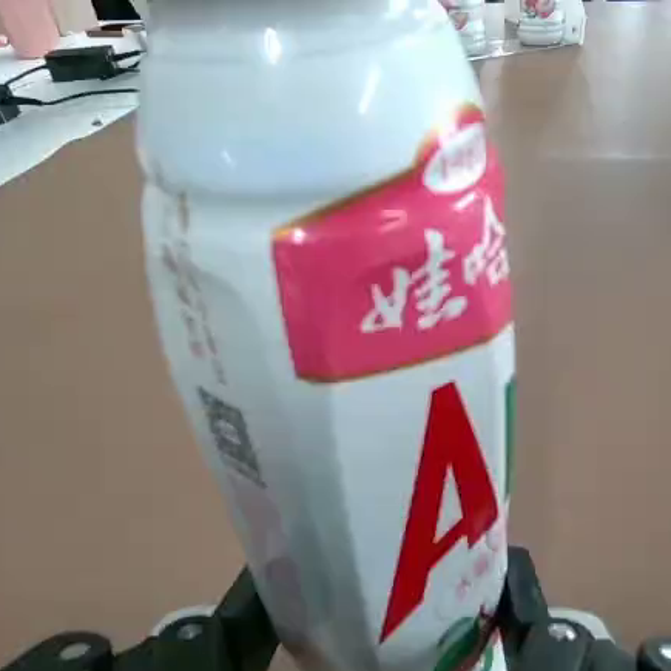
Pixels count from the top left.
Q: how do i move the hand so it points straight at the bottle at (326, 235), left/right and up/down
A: Left 0.1 centimeters, up 7.7 centimeters.
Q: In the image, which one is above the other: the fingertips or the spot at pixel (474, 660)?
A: The fingertips.
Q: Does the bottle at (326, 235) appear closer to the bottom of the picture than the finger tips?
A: No.
